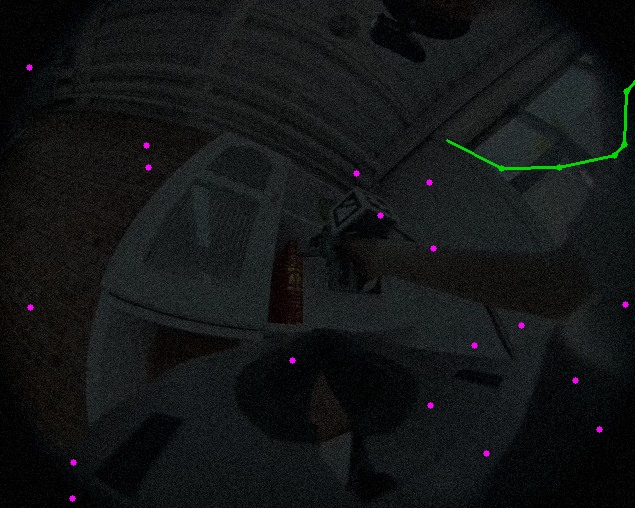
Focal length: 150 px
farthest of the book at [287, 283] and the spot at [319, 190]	the spot at [319, 190]
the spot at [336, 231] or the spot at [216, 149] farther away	the spot at [216, 149]
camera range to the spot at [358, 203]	0.201 meters
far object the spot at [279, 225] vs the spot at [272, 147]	the spot at [272, 147]
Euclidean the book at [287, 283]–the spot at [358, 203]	0.288 meters
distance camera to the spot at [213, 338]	0.388 meters
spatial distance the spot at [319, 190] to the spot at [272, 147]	0.784 meters
